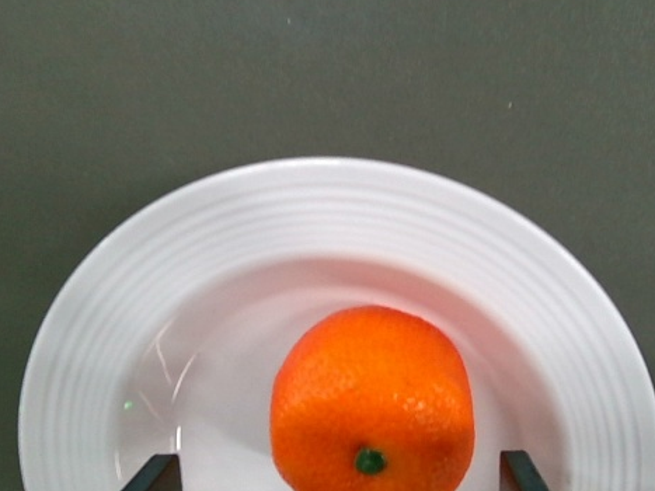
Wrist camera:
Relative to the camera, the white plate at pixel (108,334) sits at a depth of 19 cm.
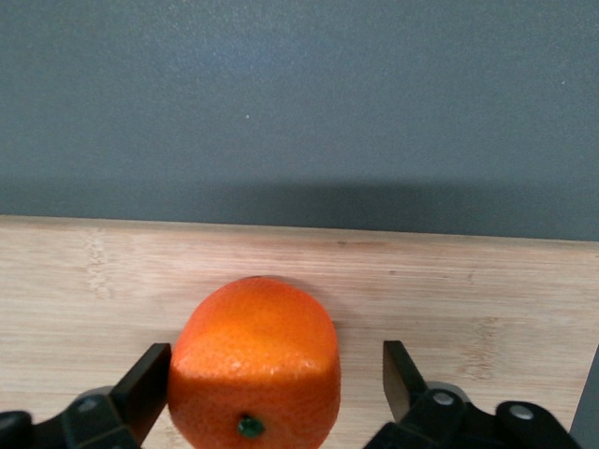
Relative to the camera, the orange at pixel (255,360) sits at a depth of 12 cm.
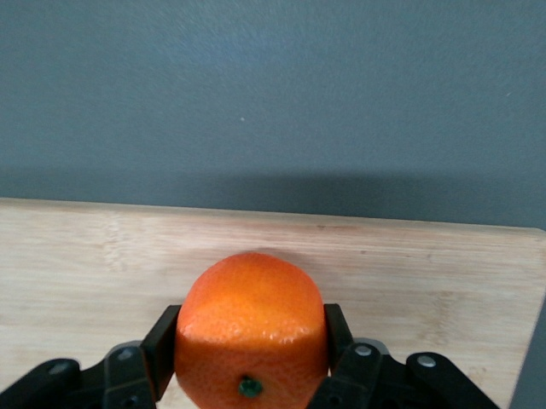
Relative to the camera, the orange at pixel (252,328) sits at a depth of 13 cm.
